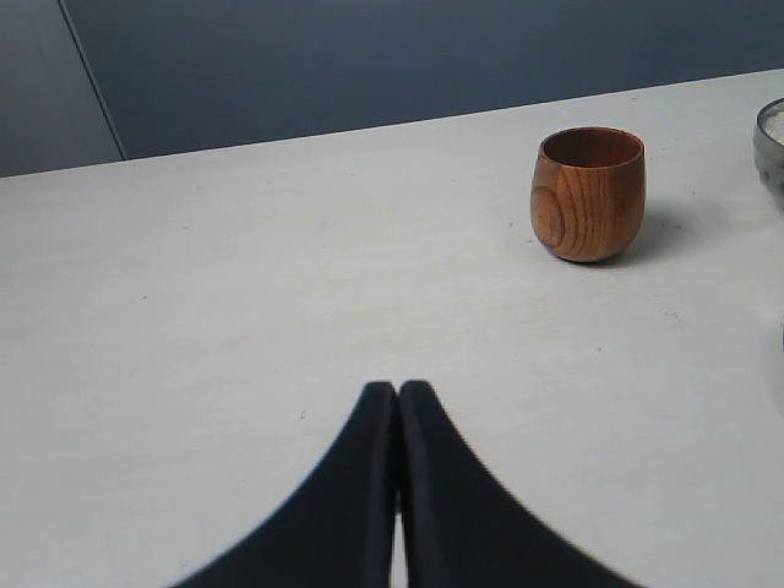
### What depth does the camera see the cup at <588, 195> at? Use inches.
16.3 in

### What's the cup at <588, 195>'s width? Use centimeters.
7.8 cm

